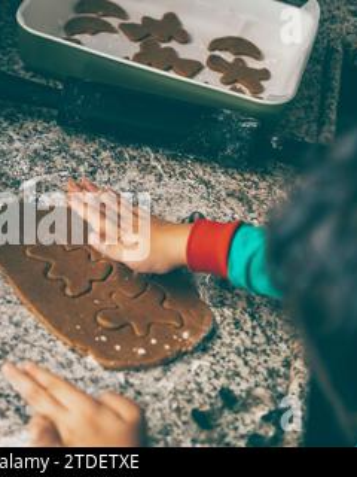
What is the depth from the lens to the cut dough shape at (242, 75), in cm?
101.4
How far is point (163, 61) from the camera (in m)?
1.01
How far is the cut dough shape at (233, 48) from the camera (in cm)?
104.8
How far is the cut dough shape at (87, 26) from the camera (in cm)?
104.1
